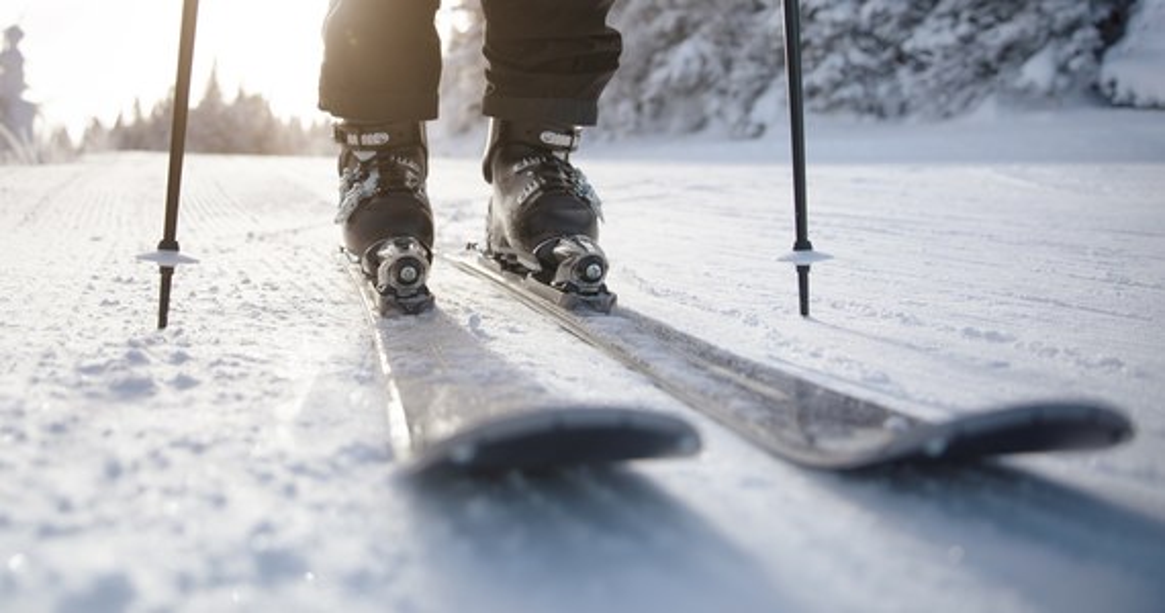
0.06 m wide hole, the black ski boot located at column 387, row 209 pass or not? no
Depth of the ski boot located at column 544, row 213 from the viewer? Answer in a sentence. It's about 1.7 m away.
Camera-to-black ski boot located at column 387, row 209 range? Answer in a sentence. It's 1.7 m away.
